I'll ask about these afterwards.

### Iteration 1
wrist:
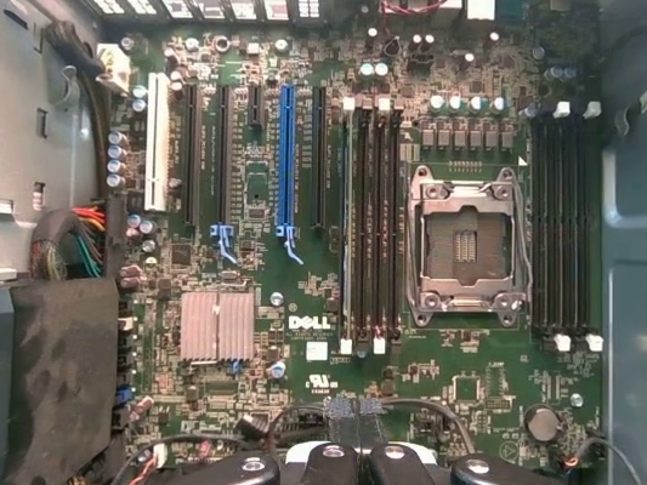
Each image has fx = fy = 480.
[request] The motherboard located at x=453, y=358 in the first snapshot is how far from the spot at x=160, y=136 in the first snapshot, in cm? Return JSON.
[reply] {"value_cm": 23.4}
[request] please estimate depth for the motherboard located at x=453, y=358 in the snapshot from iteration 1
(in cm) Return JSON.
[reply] {"value_cm": 30.9}

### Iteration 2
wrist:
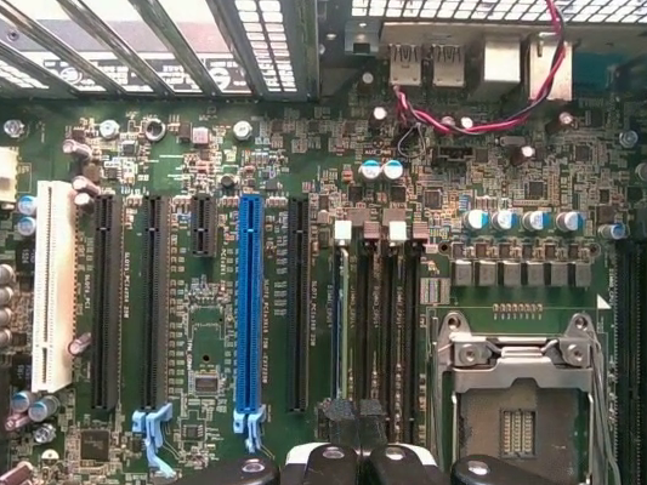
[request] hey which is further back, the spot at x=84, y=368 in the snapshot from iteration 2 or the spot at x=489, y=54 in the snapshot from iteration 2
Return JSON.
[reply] {"value": "spot at x=84, y=368 in the snapshot from iteration 2"}
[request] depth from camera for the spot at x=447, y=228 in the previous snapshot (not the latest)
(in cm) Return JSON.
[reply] {"value_cm": 30.7}
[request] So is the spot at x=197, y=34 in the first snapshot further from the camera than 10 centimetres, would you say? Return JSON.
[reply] {"value": true}
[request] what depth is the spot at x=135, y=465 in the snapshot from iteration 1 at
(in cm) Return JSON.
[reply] {"value_cm": 30.3}
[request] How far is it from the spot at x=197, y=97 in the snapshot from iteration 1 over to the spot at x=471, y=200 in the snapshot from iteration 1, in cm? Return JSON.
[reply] {"value_cm": 18.6}
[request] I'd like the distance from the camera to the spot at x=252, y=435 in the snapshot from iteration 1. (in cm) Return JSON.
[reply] {"value_cm": 29.9}
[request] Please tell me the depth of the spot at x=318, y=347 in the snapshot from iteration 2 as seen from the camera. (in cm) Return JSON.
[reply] {"value_cm": 20.8}
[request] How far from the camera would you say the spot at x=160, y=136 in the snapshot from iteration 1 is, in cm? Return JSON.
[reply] {"value_cm": 29.9}
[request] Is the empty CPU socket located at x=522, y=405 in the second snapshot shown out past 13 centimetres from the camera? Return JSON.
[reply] {"value": true}
